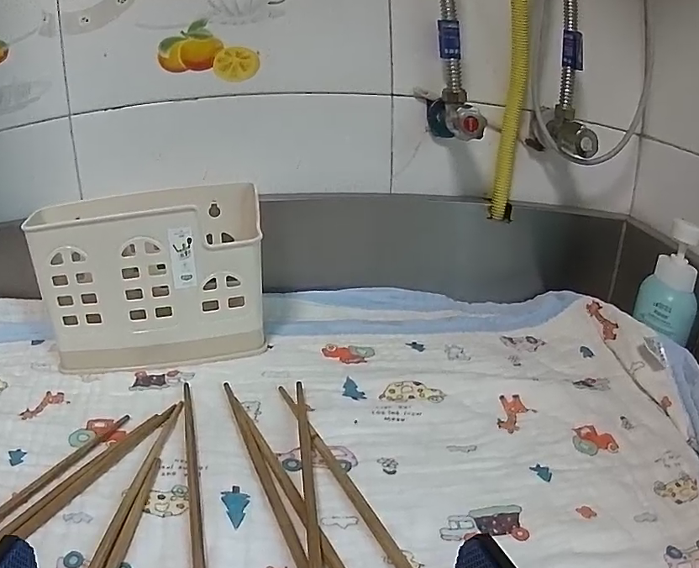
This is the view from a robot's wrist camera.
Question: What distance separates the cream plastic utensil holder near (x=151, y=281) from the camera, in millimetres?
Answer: 396 mm

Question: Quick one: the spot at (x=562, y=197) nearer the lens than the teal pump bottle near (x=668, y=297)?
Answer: no

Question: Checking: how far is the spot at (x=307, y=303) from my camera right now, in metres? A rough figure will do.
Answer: 0.53 m

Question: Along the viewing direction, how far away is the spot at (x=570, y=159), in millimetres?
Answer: 525 mm

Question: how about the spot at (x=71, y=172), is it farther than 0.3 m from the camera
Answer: yes

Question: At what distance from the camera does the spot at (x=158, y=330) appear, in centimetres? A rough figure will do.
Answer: 41 cm

